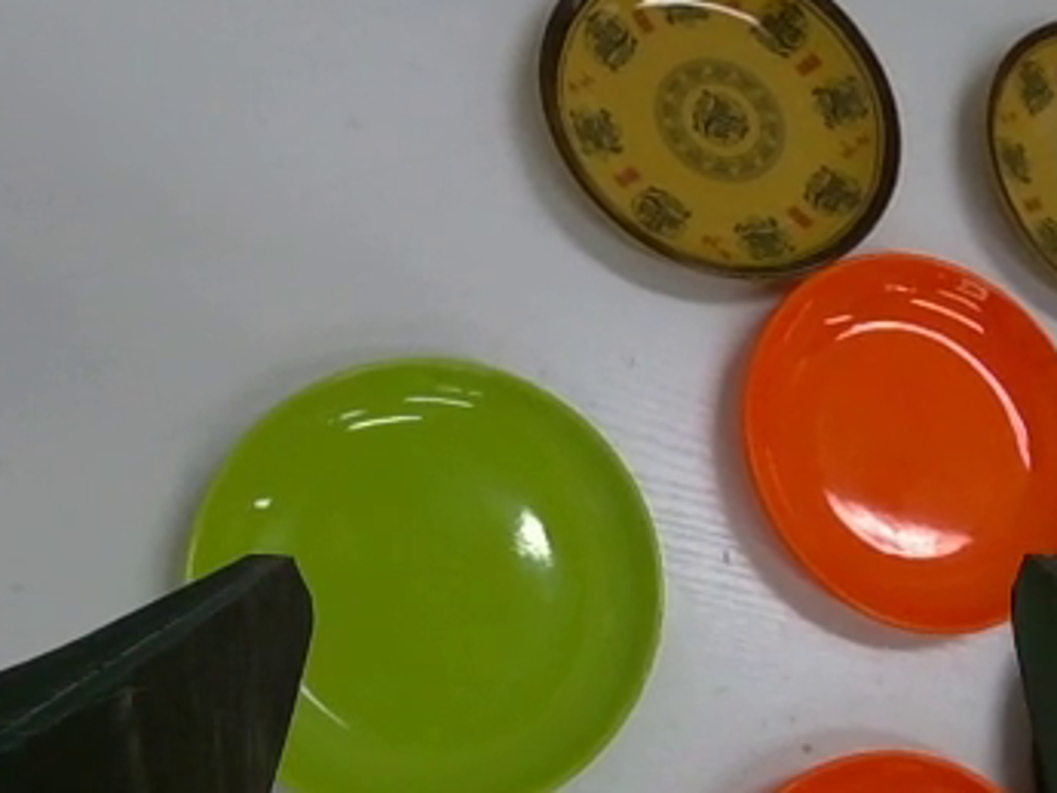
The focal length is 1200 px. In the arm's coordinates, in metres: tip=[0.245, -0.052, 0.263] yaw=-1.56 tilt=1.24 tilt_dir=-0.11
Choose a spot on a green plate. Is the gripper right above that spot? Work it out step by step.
Green plate: at (464, 525)
Where the gripper would land: (430, 748)
Offset right in the image ≈ 0.006 m
Offset up in the image ≈ 0.072 m
Image right, in the arm's axes = (cos(yaw), sin(yaw)) = (cos(-1.56), sin(-1.56)) = (0.011, -1.000)
Image up, in the arm's axes = (-sin(yaw), cos(yaw)) = (1.000, 0.011)
Move = offset right × image right + offset up × image up = 0.006 × (0.011, -1.000) + 0.072 × (1.000, 0.011) = (0.072, -0.005) m
Goal = tip + move = (0.245, -0.052) + (0.072, -0.005) = (0.317, -0.057) m
Length of the move = √(0.072² + (-0.005)²) = 0.072 m
Lined up (within 0.02 m)? 0.072 ≥ 0.02, so no
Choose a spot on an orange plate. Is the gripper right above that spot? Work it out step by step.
Orange plate: at (920, 439)
Where the gripper would land: (430, 748)
Offset right in the image ≈ 0.179 m
Offset up in the image ≈ 0.121 m
Image right, in the arm's axes = (cos(yaw), sin(yaw)) = (cos(-1.56), sin(-1.56)) = (0.011, -1.000)
Image up, in the arm's axes = (-sin(yaw), cos(yaw)) = (1.000, 0.011)
Move = offset right × image right + offset up × image up = 0.179 × (0.011, -1.000) + 0.121 × (1.000, 0.011) = (0.123, -0.178) m
Goal = tip + move = (0.245, -0.052) + (0.123, -0.178) = (0.368, -0.230) m
Length of the move = √(0.123² + (-0.178)²) = 0.216 m
Lined up (within 0.02 m)? 0.216 ≥ 0.02, so no
